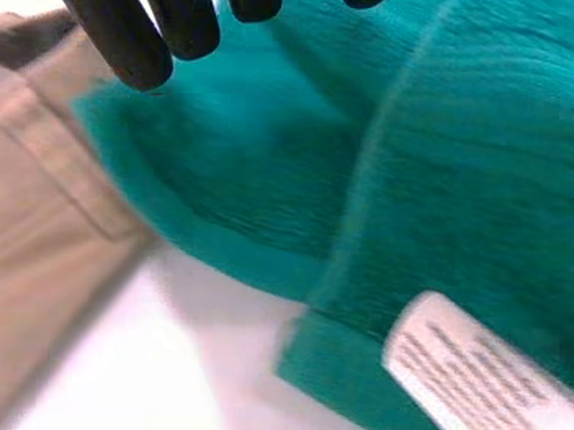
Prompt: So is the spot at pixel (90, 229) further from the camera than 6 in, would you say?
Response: Yep.

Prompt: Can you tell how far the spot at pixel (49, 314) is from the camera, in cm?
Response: Roughly 19.8 cm.

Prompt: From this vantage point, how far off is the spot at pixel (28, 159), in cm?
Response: Roughly 19.1 cm.

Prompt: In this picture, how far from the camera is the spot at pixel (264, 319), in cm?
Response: Roughly 18.5 cm.

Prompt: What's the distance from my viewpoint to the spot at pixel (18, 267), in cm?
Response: Roughly 19.9 cm.

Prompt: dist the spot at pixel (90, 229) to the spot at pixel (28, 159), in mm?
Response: Roughly 28 mm.

